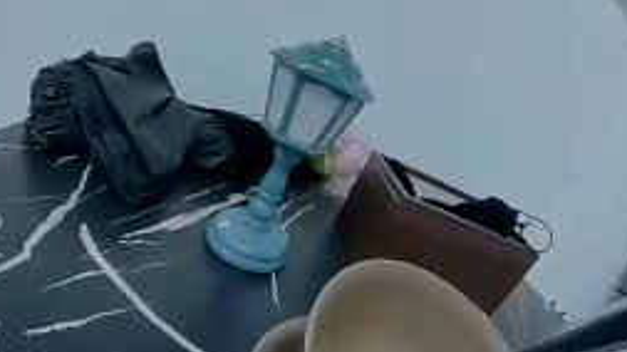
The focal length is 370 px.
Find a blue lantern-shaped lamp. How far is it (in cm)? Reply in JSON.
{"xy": [315, 80], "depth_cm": 23.5}
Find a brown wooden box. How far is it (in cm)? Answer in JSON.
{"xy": [382, 221], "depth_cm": 35.6}
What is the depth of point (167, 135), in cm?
32.1
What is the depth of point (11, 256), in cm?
19.5
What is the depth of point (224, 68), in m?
0.558
